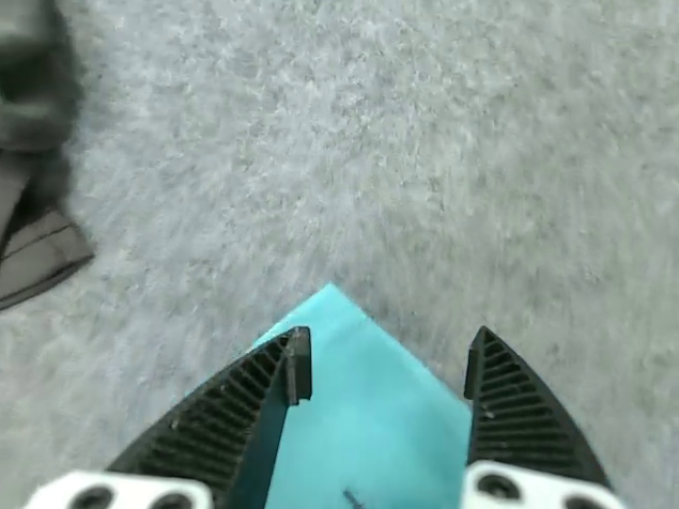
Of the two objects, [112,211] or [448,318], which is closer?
[112,211]

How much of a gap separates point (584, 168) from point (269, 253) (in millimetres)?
122

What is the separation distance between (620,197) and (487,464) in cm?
15.1

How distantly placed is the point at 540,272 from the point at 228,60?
0.136 metres

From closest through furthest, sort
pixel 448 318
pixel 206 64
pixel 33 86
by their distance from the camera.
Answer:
pixel 33 86 → pixel 206 64 → pixel 448 318

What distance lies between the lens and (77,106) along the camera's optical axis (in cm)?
15.6

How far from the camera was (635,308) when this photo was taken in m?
0.196

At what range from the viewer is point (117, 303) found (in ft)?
0.541

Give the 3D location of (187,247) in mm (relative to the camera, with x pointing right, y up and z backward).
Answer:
(-52, 2, -166)

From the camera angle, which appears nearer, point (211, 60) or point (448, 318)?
point (211, 60)

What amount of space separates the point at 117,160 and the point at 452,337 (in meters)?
0.134

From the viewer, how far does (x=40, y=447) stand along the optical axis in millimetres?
167

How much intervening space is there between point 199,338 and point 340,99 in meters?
0.097

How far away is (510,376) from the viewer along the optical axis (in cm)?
10.5

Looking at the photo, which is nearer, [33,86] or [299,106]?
[33,86]

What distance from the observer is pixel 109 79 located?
0.513 feet

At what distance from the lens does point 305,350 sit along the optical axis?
0.120 metres

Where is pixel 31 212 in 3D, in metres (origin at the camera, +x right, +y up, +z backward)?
(-0.097, 0.013, -0.152)

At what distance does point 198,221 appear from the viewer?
16.6 centimetres

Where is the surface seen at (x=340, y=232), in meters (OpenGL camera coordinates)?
(0.000, 0.008, -0.174)

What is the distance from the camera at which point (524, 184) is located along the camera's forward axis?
182 mm

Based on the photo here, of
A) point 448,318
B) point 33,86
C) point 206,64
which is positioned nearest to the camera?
point 33,86
